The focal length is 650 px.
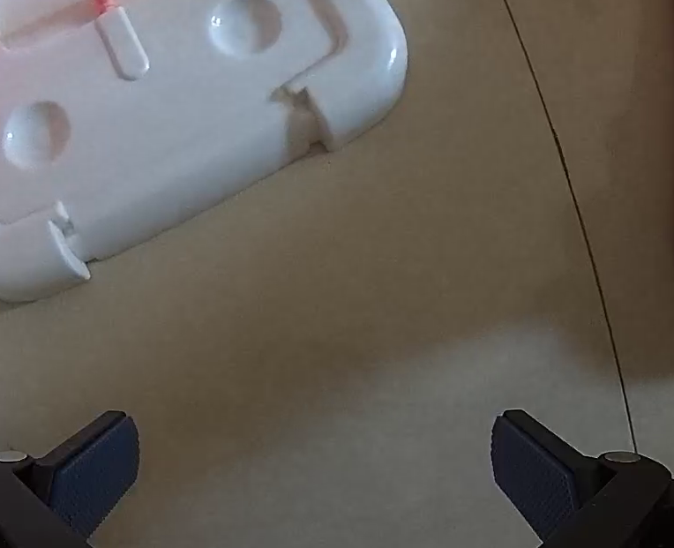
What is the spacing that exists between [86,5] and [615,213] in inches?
8.76

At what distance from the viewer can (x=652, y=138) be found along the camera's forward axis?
0.248 metres

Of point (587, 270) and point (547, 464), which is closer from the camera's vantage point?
point (547, 464)

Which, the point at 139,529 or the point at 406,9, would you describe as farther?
the point at 406,9

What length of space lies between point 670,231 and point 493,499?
0.126 meters

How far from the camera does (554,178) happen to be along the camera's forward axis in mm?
244

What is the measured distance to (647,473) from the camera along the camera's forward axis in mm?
87

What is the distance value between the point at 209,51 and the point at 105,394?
0.130m

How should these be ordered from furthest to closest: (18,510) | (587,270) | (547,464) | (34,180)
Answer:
(587,270)
(34,180)
(547,464)
(18,510)

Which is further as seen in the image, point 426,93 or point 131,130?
point 426,93

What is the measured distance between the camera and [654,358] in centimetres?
23.6

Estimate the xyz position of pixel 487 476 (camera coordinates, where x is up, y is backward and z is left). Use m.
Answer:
(-0.073, -0.228, -0.054)

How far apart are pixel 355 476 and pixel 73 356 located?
111 mm

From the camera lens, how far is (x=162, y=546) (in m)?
0.220

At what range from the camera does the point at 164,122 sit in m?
0.224

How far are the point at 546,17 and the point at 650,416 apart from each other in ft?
0.548

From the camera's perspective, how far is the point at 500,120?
24.7 centimetres

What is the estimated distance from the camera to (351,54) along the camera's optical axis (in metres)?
0.227

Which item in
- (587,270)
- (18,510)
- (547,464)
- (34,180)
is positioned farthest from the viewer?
(587,270)

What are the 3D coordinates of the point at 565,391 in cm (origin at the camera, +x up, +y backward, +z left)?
(-4.3, -23.3, -8.4)

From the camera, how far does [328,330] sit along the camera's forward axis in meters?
0.233

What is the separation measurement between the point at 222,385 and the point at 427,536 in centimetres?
9.1

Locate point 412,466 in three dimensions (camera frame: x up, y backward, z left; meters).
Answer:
(-0.068, -0.227, -0.027)
